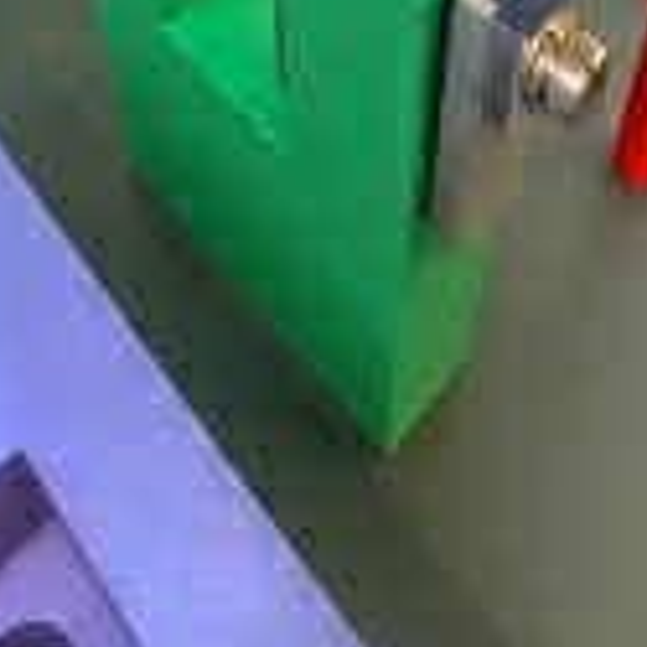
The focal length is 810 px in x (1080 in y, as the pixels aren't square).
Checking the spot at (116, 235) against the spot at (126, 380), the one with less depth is the spot at (126, 380).
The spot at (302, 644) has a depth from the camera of 5 inches.
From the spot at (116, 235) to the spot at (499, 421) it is 4 inches.
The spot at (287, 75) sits 6 inches from the camera.
